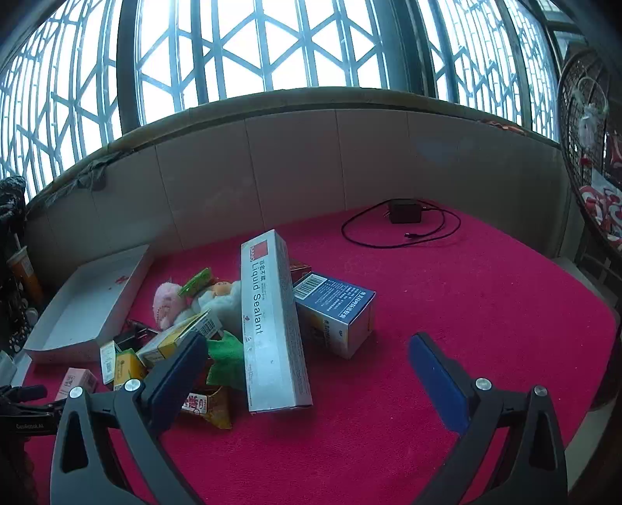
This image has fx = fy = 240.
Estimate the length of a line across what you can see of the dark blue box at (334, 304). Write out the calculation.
Actual size ≈ 6.3 cm
Opposite edges: (322, 342), (342, 281)
Size in the image = sqrt((342 - 322)^2 + (342 - 281)^2) = 64 px
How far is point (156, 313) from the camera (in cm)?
24.6
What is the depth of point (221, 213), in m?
0.49
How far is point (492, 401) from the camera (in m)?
0.05
